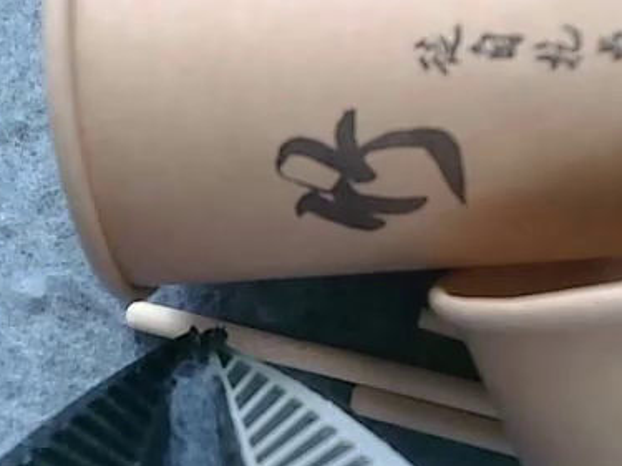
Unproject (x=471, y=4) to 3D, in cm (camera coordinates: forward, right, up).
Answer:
(7.9, 1.6, 2.4)

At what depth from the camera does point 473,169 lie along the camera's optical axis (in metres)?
0.084

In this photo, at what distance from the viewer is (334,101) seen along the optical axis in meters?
0.081

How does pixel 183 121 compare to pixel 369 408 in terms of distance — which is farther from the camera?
pixel 369 408

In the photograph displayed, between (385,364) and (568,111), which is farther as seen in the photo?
(385,364)

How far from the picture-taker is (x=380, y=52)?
0.079 m

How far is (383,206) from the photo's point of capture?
0.285 ft

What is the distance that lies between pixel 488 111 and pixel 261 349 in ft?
0.226

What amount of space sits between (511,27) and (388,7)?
13 millimetres

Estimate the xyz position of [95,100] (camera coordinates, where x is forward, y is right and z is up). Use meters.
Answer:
(0.080, -0.023, 0.014)

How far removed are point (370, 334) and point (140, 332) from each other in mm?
43

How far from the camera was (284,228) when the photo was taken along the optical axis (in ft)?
0.292

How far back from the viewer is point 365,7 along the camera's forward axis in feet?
0.259

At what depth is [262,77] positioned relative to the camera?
80 mm

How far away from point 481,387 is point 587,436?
58 millimetres

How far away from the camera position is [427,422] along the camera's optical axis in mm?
131

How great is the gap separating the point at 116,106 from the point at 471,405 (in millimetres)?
82

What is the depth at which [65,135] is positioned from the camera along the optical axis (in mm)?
81

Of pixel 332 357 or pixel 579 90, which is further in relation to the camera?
pixel 332 357

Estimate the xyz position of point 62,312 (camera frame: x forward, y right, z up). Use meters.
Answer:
(0.141, -0.048, -0.015)

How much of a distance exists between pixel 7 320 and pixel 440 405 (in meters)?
0.083
